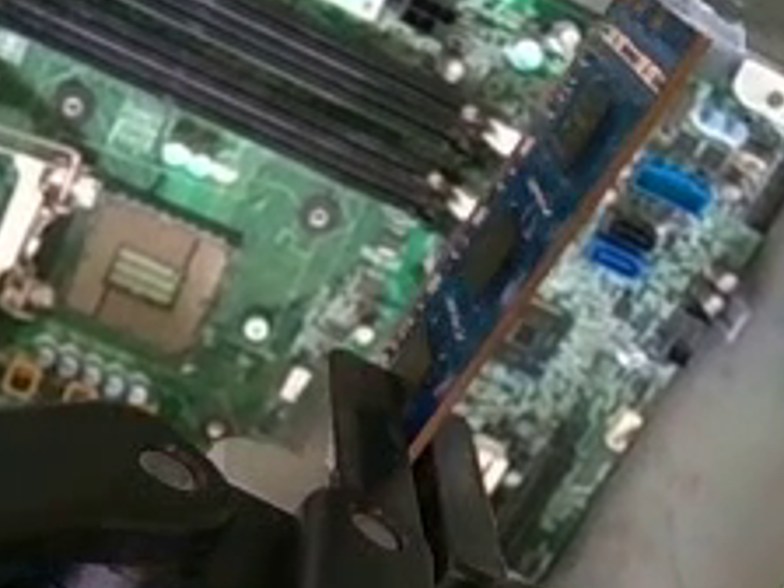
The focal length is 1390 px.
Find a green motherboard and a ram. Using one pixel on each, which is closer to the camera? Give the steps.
Green motherboard: at (155, 187), depth ≈ 39.2 cm
Ram: at (554, 187), depth ≈ 14.8 cm
Compare the depths: 14.8 < 39.2
Closer: ram
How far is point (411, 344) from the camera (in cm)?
16.1
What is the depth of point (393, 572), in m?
0.121
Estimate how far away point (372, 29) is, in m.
0.369
